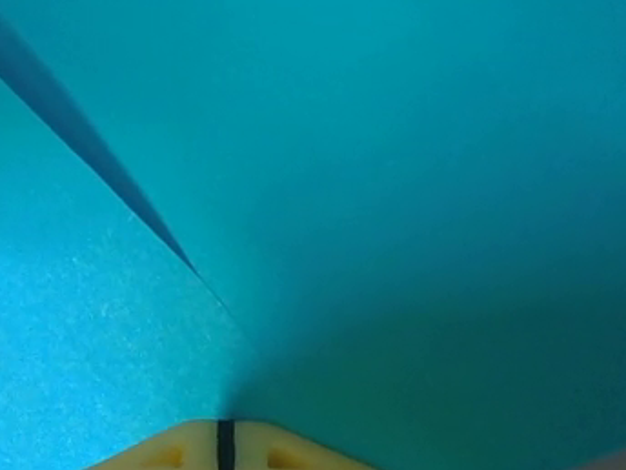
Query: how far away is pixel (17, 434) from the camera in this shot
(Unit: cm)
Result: Pixel (17, 434) appears at a camera distance of 12 cm.
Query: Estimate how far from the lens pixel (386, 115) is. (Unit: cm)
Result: From the lens, pixel (386, 115) is about 7 cm away.
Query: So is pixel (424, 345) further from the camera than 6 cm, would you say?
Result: yep
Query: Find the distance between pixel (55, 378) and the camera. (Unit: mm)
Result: The depth of pixel (55, 378) is 112 mm.
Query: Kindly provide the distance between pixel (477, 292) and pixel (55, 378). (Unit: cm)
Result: In the real scene, pixel (477, 292) and pixel (55, 378) are separated by 7 cm, point to point.
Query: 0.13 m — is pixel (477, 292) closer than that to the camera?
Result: yep
